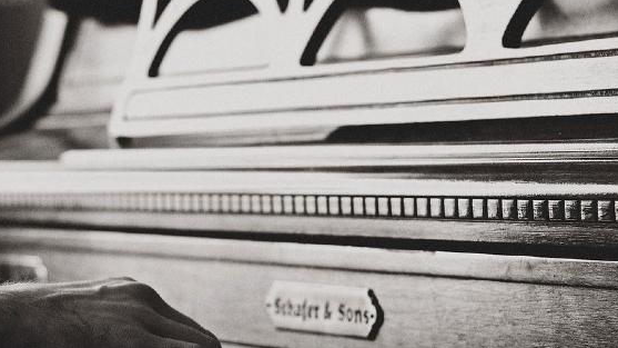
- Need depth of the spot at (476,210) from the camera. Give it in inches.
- 58.1 inches
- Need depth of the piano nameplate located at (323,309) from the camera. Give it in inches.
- 63.6 inches
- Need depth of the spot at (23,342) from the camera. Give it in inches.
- 56.3 inches
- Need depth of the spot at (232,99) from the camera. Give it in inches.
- 69.7 inches
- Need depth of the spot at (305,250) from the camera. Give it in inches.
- 64.4 inches
